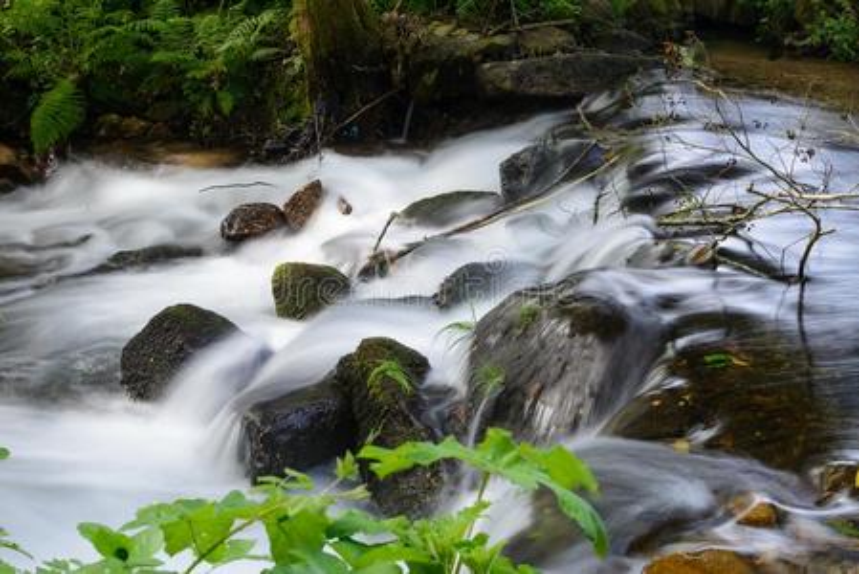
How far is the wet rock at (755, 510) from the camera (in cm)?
285.2
